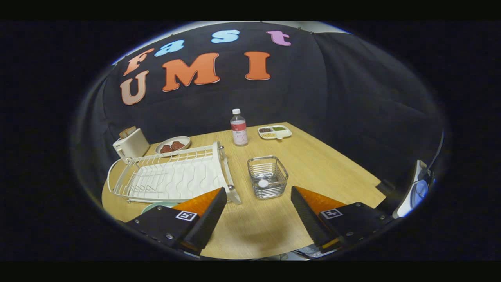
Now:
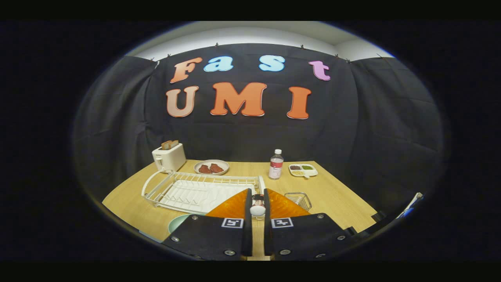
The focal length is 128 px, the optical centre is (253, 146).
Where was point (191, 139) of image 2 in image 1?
[151, 122]
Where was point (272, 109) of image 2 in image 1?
[228, 74]
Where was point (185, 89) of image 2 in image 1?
[136, 76]
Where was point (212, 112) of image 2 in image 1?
[164, 89]
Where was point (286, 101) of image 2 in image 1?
[242, 65]
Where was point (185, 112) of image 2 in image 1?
[139, 97]
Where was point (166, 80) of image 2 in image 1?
[120, 75]
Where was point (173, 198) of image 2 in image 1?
[140, 190]
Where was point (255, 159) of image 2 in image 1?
[219, 128]
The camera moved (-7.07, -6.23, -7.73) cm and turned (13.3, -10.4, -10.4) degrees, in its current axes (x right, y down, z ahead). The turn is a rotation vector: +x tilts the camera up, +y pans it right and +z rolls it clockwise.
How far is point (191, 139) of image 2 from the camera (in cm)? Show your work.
Match in image 1: (151, 122)
Lens distortion: too large to triangulate
Estimated depth ≈ 85.7 cm
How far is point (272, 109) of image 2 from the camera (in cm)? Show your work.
Match in image 1: (228, 74)
Lens distortion: too large to triangulate
Estimated depth ≈ 77.3 cm
